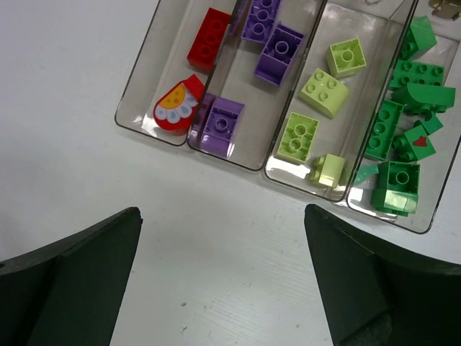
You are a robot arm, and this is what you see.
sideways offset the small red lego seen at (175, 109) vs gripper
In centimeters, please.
left by 5.4 cm
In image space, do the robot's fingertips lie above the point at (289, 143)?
no
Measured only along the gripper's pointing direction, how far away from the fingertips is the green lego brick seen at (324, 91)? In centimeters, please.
about 17.6 cm
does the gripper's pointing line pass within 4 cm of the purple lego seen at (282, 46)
no
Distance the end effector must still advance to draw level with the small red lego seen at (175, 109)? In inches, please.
about 6.5 in
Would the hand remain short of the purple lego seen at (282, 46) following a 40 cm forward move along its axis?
no
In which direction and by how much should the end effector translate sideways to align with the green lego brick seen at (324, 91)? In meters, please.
right by 0.103 m
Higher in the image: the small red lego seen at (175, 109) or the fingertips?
the small red lego seen at (175, 109)
